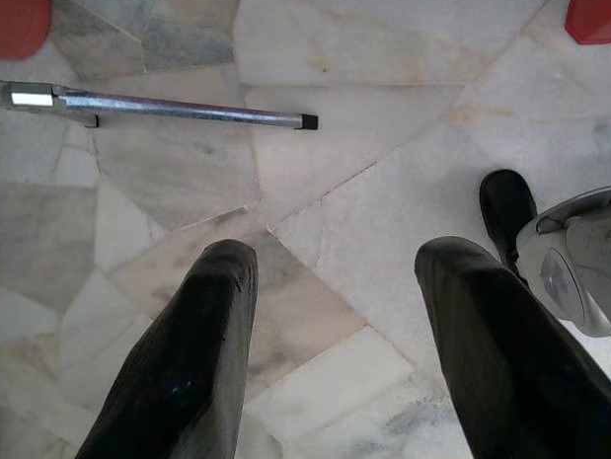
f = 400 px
Operator: Depth reading at the spot at pixel (433, 215), in meters?
Robot: 0.627 meters
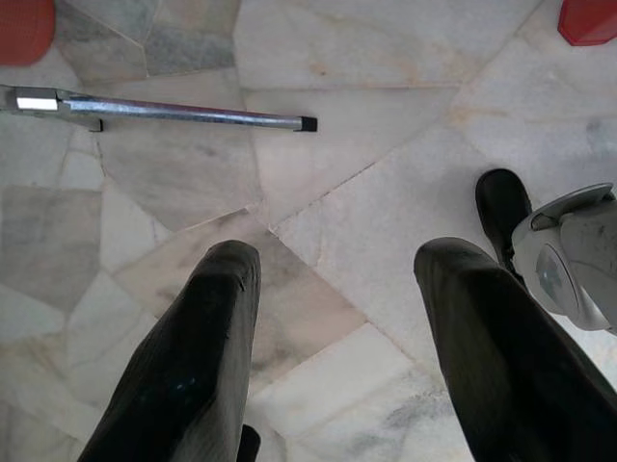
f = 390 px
Operator: Depth reading at the floor seen at (367, 87), in meters?
Robot: 0.615 meters
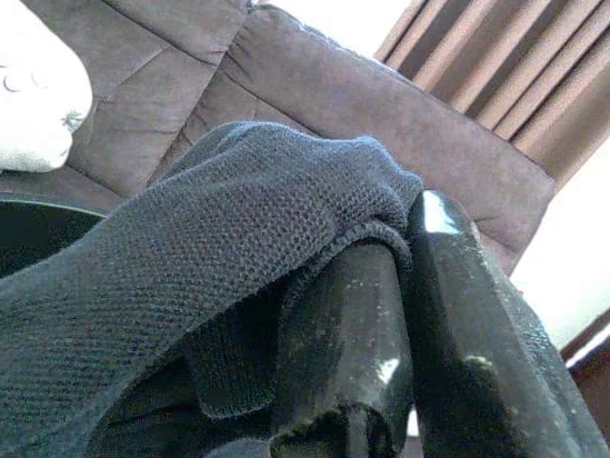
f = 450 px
Operator: Depth reading at the spot at pixel (449, 35), in meters?
Robot: 0.998 meters
